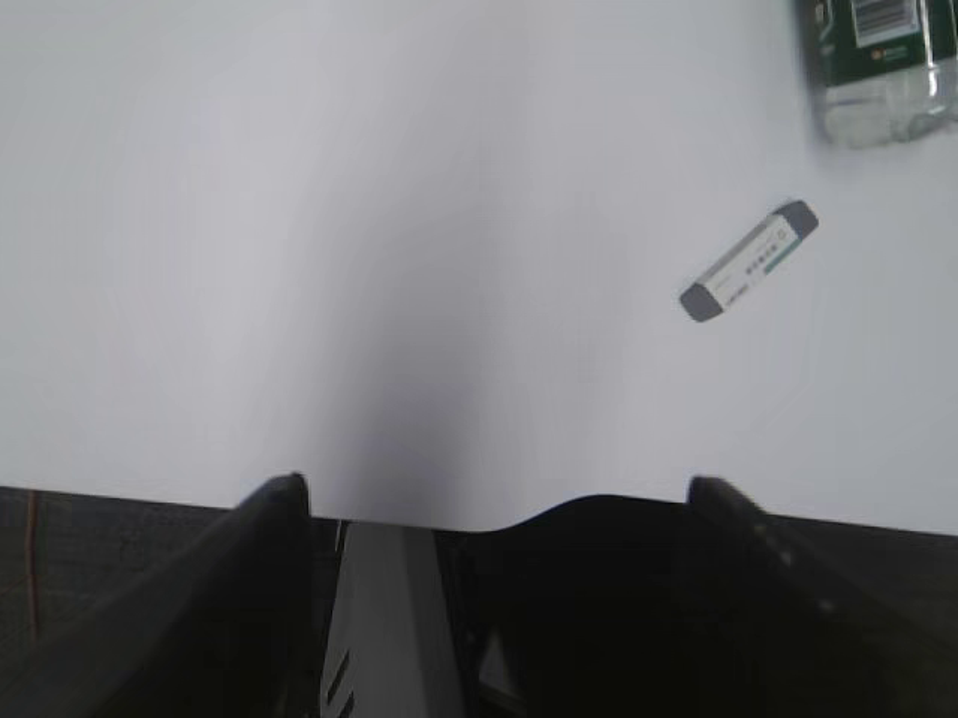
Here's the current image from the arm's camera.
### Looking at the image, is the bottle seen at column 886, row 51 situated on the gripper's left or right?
right

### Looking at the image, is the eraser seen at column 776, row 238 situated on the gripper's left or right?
right

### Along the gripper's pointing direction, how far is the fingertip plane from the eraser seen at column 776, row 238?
Around 21.1 cm to go.

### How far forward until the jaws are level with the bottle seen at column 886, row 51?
About 19.2 cm, forward only.

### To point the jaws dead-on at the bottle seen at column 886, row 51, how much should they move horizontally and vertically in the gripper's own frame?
You'd move 14.5 cm right and 7.4 cm up.

